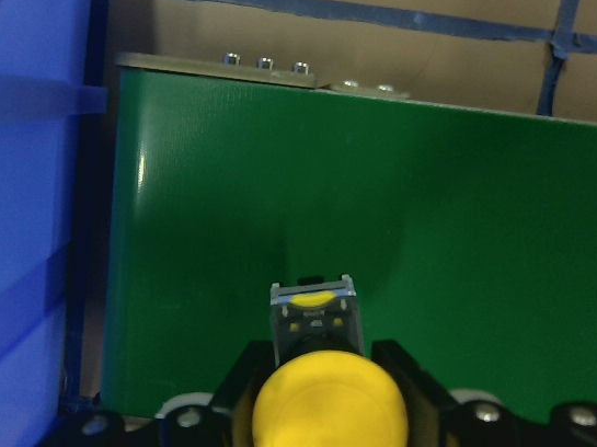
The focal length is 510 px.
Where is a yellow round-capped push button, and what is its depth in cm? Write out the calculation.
Pixel: (330, 398)
Opposite edges: (257, 398), (402, 398)
Size in the image = 402 - 257 = 145 px
Physical size ≈ 3.6 cm
Depth = focal length · physical size / size in the image = 510 · 3.6 / 145 = 12.7 cm
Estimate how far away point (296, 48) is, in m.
0.267
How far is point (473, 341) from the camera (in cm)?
21.8
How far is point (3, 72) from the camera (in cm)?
16.5
